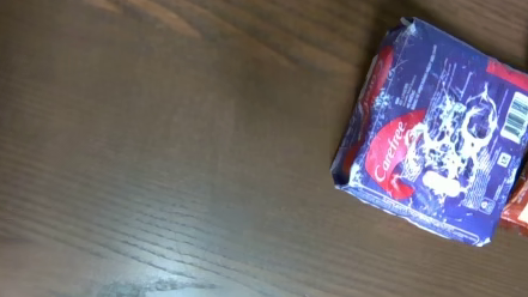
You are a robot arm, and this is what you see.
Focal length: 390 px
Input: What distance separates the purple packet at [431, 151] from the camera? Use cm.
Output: 25.7 cm or so.
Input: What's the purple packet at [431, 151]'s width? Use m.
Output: About 0.121 m, judging by the image.
